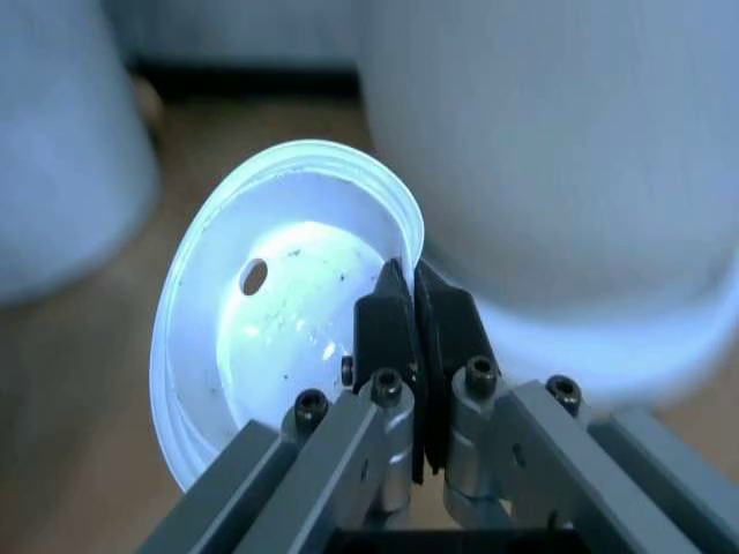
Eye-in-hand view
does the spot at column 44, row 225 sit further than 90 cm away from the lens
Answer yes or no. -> No
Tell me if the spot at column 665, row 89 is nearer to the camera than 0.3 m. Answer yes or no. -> Yes
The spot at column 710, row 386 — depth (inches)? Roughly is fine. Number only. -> 16
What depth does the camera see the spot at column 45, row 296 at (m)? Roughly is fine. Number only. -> 0.53
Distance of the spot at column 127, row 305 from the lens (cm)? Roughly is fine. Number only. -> 51
